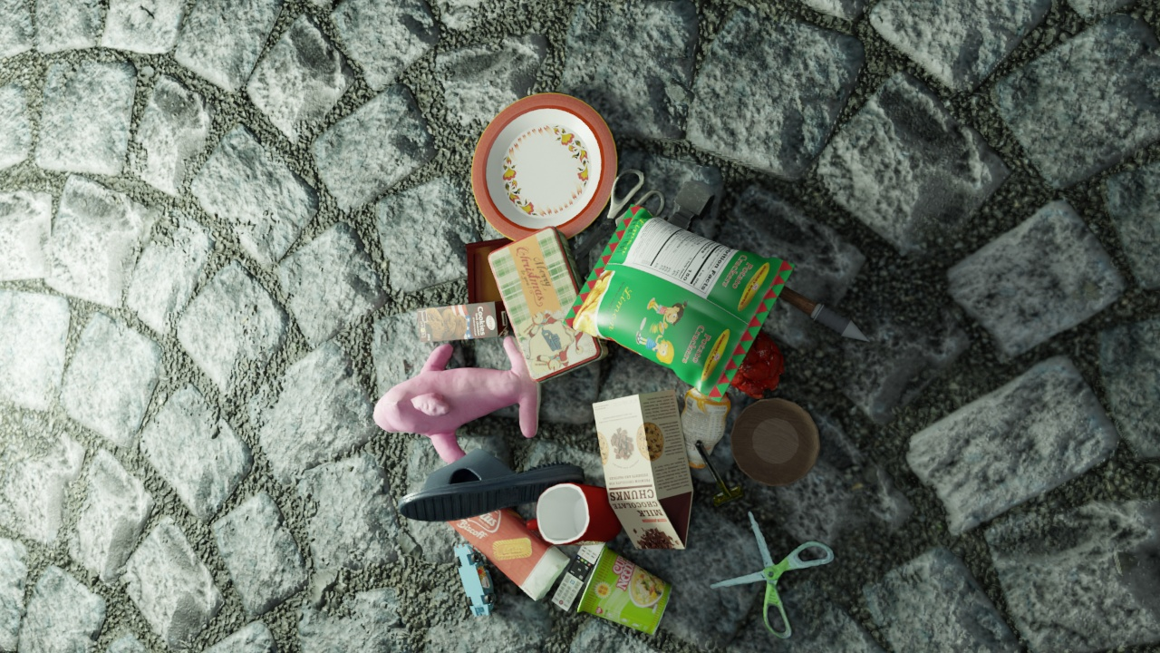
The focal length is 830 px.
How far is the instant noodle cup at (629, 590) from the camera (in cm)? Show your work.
Opposite edges: (590, 578), (664, 609)
Physical size parallel to the image plane ≈ 11.1 cm
Size in the image = √((664 − 590)² + (609 − 578)²) = 80 px
Distance from the camera = focal length × physical size / size in the image = 830 × 11.1 / 80 = 115.2 cm
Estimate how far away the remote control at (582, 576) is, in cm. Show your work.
Opposite edges: (593, 542), (561, 609)
Physical size parallel to the image plane ≈ 10.5 cm
Size in the image = √((593 − 561)² + (609 − 542)²) = 74 px
Distance from the camera = focal length × physical size / size in the image = 830 × 10.5 / 74 = 117.8 cm
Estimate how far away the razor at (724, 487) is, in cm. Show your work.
Opposite edges: (700, 439), (721, 505)
Physical size parallel to the image plane ≈ 9.2 cm
Size in the image = √((721 − 700)² + (505 − 439)²) = 69 px
Distance from the camera = focal length × physical size / size in the image = 830 × 9.2 / 69 = 110.7 cm
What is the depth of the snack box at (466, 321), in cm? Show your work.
Opposite edges: (418, 331), (505, 321)
Physical size parallel to the image plane ≈ 13.2 cm
Size in the image = √((505 − 418)² + (331 − 321)²) = 88 px
Distance from the camera = focal length × physical size / size in the image = 830 × 13.2 / 88 = 124.5 cm
